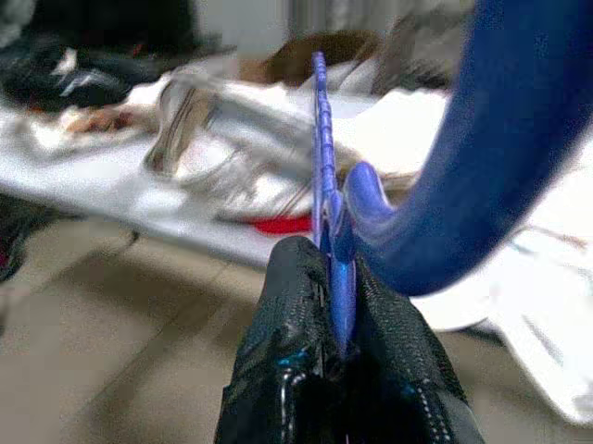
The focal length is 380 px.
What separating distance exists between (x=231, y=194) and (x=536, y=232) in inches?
11.91

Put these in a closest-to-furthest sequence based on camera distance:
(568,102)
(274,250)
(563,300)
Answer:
(568,102)
(274,250)
(563,300)

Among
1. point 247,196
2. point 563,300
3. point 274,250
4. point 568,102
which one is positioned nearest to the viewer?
point 568,102

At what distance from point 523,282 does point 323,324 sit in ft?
1.039

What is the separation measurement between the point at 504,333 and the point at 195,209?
13.90 inches

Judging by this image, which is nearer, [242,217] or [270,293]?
[270,293]

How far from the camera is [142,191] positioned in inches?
20.17

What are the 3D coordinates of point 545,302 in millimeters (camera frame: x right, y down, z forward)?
(203, 68, 299)

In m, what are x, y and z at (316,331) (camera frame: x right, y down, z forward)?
(0.004, 0.019, 0.061)

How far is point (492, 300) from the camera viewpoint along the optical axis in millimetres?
310

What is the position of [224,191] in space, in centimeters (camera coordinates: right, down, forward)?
(-7.4, -2.9, 39.7)

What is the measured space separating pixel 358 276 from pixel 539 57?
0.145 feet

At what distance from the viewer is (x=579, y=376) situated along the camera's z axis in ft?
0.834

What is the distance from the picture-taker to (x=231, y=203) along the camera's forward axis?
401 millimetres

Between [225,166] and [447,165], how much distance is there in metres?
0.352

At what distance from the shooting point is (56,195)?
0.508 meters

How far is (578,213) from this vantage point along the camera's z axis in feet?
1.226

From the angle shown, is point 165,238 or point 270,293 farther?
point 165,238

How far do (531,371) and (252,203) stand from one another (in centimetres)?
28.3

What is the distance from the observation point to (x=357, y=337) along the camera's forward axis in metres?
0.067

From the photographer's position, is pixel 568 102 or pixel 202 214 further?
pixel 202 214

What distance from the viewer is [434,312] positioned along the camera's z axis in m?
0.312

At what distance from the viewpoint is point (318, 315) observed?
0.064 meters
